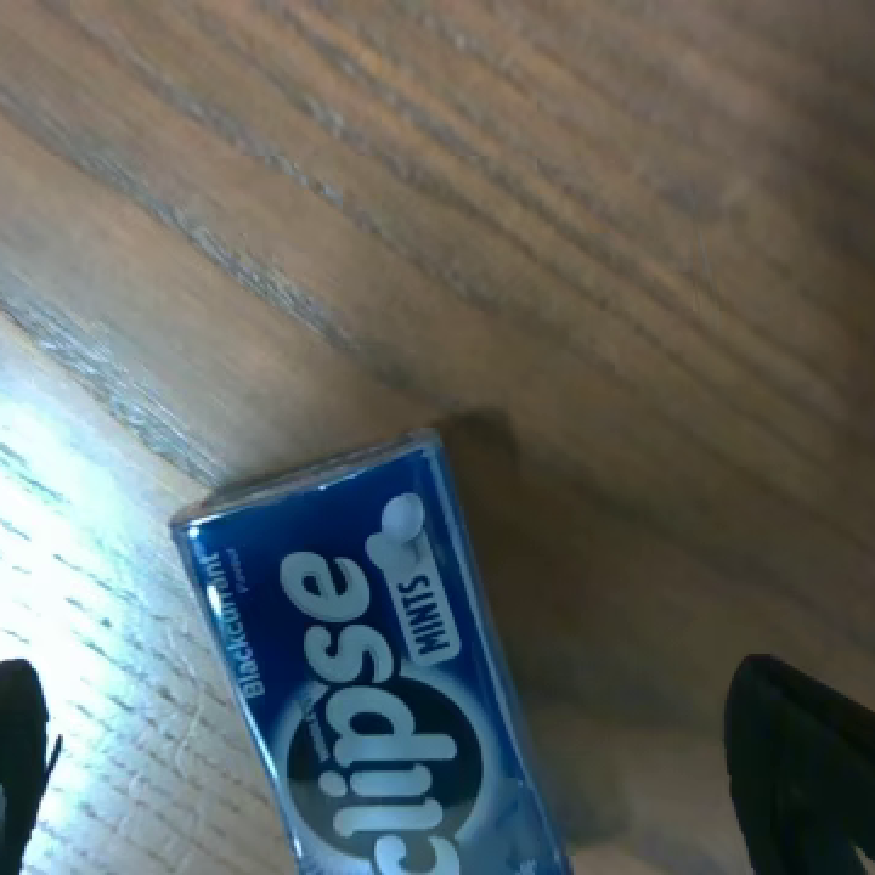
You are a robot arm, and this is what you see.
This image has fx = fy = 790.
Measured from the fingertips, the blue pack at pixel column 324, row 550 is two centimetres away.
